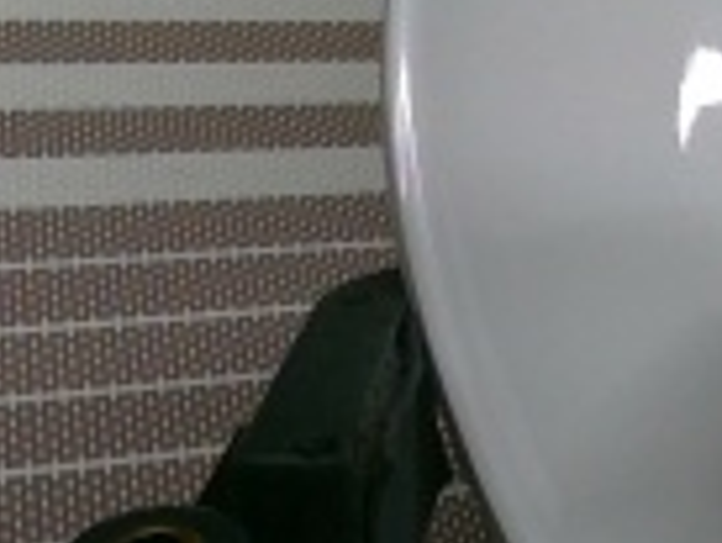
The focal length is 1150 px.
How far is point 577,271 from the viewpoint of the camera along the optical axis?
0.099 meters

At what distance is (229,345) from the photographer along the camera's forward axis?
203 mm

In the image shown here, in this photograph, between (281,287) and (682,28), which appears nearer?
(682,28)

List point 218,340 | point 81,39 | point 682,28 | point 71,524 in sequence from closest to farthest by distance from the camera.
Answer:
point 682,28
point 71,524
point 218,340
point 81,39

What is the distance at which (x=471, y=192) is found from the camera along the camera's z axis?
10.0cm

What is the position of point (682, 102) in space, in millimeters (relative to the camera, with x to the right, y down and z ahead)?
(33, -17, 115)

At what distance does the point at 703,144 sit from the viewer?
0.371 feet

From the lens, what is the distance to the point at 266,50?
0.795 feet

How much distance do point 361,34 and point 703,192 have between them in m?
0.149

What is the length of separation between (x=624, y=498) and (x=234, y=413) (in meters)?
0.114

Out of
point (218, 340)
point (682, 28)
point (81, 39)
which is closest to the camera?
point (682, 28)

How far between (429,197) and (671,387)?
26 mm

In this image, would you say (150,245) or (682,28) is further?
(150,245)

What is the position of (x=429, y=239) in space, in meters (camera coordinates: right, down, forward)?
(0.006, -0.003, 0.094)

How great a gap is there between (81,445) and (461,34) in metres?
0.112

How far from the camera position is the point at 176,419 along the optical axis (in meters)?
0.194

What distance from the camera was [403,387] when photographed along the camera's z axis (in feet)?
0.286

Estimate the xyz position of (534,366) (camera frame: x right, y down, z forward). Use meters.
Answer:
(0.015, 0.008, 0.095)

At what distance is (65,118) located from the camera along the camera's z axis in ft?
0.740

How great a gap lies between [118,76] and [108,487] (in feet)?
0.279

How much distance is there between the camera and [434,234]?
0.095 m

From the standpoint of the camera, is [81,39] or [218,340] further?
[81,39]

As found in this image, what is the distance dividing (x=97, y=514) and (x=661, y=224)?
113 millimetres
